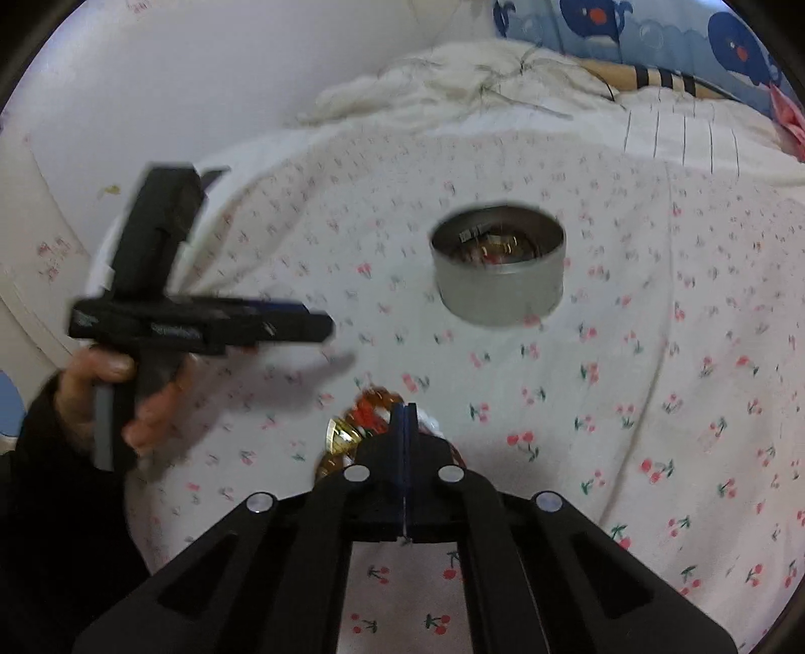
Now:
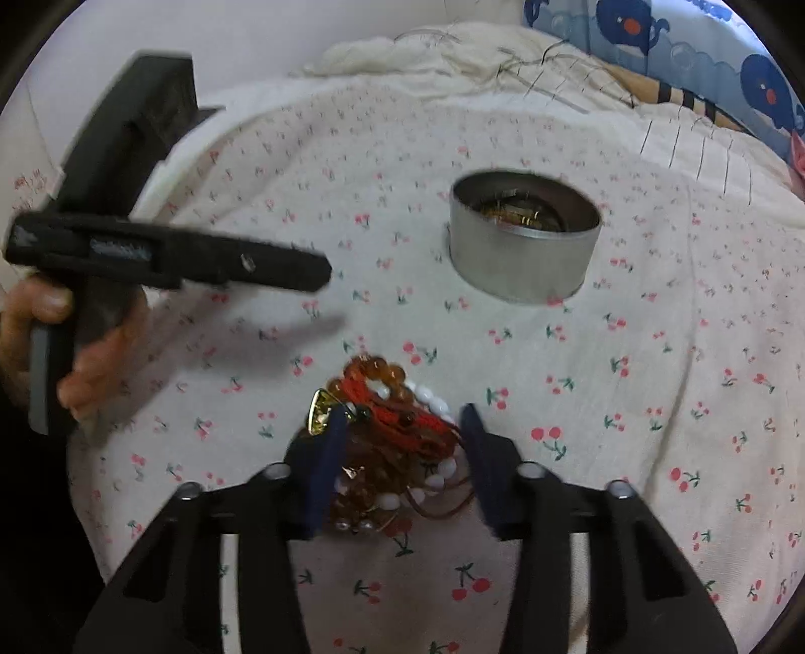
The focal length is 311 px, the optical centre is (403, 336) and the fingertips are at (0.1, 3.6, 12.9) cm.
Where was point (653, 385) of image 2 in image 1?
[624, 385]
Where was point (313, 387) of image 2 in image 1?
[329, 417]
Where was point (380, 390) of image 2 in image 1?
[385, 415]
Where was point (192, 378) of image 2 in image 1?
[235, 419]
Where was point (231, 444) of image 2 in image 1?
[271, 468]
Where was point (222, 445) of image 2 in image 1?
[264, 470]
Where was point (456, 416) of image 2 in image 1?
[445, 431]
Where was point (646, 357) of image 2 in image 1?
[617, 360]
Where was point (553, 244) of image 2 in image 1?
[523, 274]
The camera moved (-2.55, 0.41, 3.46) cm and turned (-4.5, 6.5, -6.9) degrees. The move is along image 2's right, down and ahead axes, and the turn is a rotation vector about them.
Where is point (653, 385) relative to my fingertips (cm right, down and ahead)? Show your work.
In image 1: (624, 385)
Lens distortion: too large to triangulate
Depth by eye ≈ 11.9 cm
Right of the camera ≈ 12.8 cm
Down from the camera ≈ 2.5 cm
Offset = (right, down, depth) - fingertips = (12.8, 2.5, 11.9) - (0.1, 3.6, 12.9) = (12.7, -1.1, -1.0) cm
Between the fingers? no
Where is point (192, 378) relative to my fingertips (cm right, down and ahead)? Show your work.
In image 1: (235, 419)
Lens distortion: too large to triangulate
Depth by eye ≈ 16.3 cm
Right of the camera ≈ -13.5 cm
Down from the camera ≈ 2.6 cm
Offset = (right, down, depth) - fingertips = (-13.5, 2.6, 16.3) - (0.1, 3.6, 12.9) = (-13.6, -1.0, 3.4) cm
Between the fingers? no
